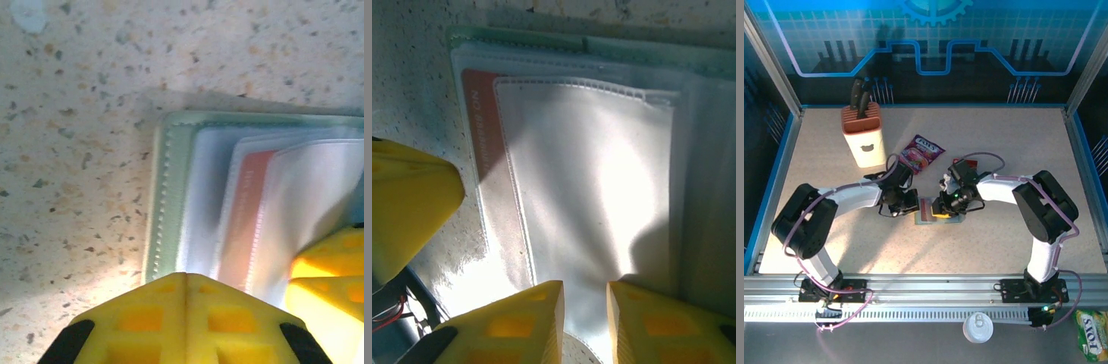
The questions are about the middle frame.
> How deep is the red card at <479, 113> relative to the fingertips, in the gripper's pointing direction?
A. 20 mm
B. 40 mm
B. 40 mm
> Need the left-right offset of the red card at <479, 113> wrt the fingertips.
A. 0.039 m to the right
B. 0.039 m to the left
B. 0.039 m to the left
